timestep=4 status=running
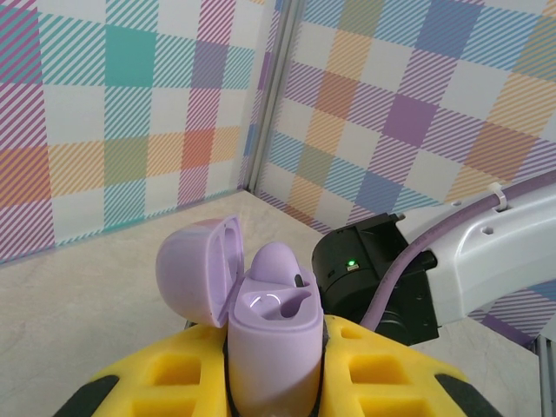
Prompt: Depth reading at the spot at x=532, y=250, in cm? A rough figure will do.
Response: 19

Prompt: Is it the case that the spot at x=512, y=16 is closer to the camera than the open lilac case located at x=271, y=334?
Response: no

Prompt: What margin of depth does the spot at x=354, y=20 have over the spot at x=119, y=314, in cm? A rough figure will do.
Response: 25

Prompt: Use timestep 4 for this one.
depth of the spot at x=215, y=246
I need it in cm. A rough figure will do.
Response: 7

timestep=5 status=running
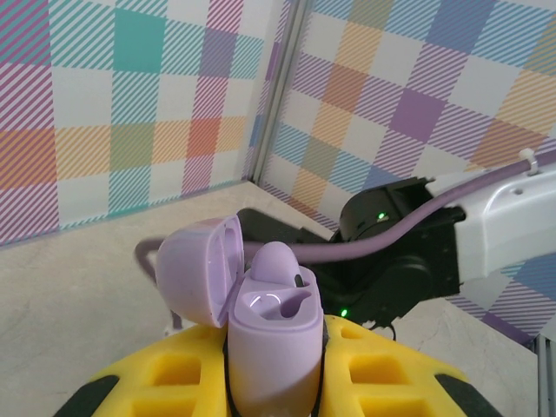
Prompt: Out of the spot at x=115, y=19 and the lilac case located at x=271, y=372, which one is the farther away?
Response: spot at x=115, y=19

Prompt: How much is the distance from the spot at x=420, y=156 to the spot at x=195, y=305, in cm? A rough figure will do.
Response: 74

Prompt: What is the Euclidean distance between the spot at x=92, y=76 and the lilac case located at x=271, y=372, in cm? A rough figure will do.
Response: 57

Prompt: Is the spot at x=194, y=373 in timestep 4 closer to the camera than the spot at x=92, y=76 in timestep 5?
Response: yes

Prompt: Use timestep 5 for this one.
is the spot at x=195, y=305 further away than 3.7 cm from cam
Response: yes

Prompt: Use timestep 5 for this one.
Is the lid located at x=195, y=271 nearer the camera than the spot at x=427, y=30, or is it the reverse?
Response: lid located at x=195, y=271

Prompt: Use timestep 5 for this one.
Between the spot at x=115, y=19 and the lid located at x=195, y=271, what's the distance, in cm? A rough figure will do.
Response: 56

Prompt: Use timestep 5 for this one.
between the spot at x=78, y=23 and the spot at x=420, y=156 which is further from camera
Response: spot at x=420, y=156

